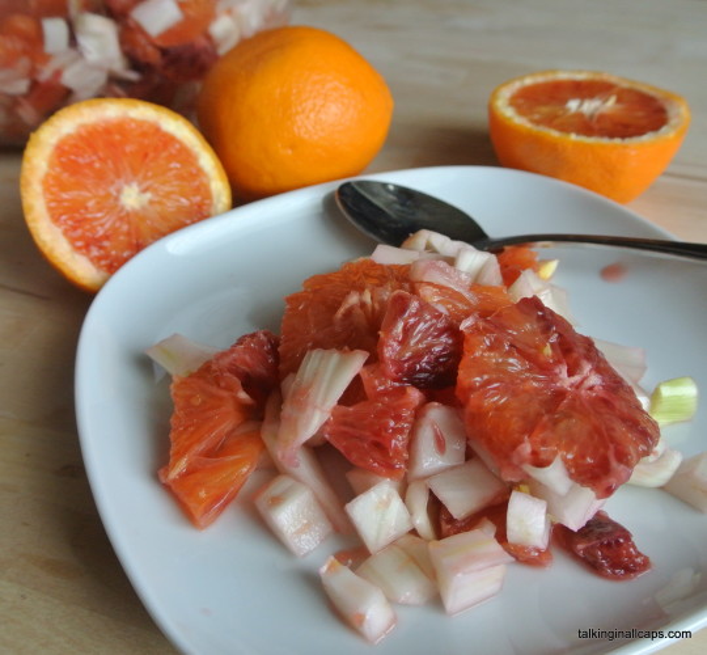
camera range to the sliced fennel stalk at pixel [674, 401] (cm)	32.3
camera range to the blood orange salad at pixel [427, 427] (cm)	29.8
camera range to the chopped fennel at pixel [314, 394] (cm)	30.1
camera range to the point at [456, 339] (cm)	31.1
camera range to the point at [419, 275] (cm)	32.7
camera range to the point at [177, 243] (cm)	38.0
